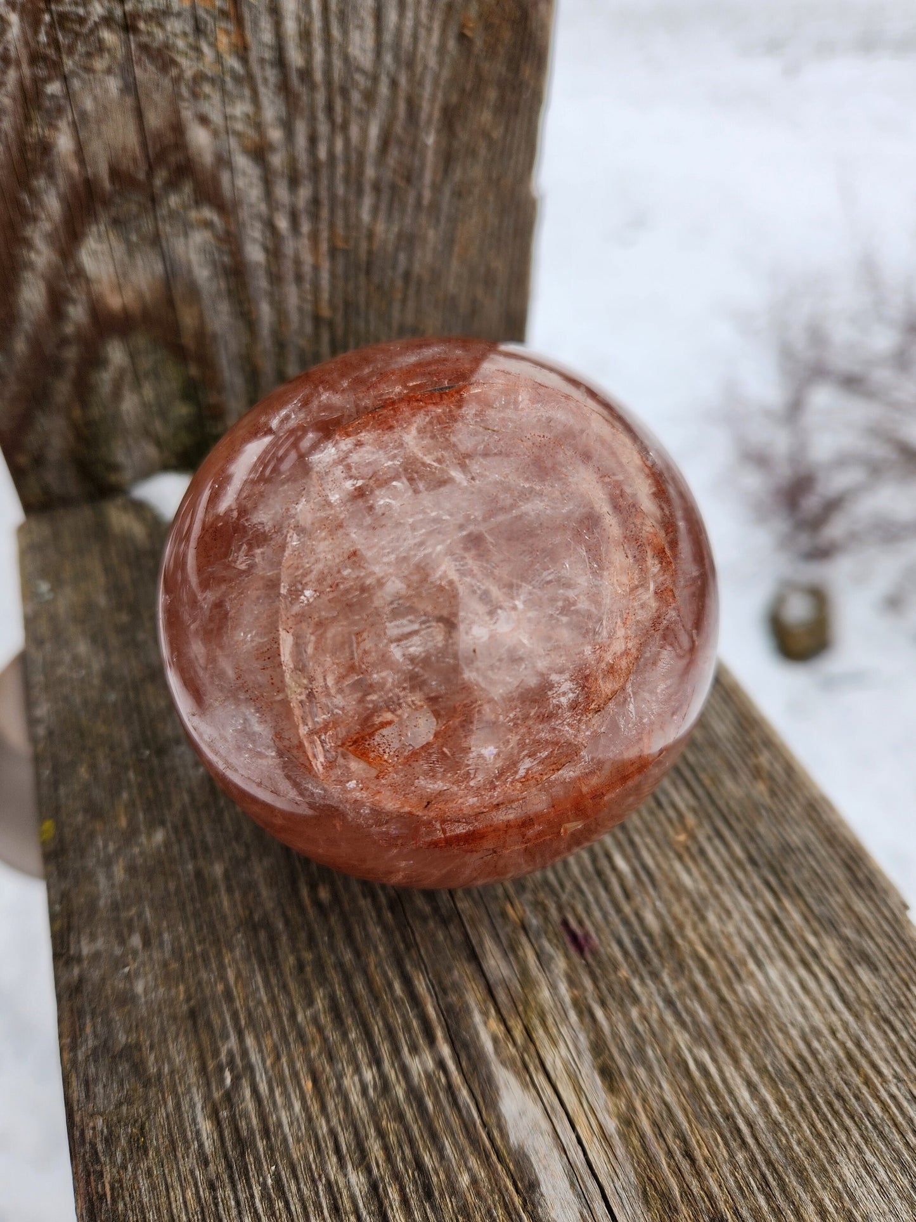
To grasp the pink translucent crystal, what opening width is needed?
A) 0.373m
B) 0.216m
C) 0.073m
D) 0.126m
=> C)
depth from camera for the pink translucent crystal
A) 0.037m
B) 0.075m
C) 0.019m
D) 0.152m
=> D)
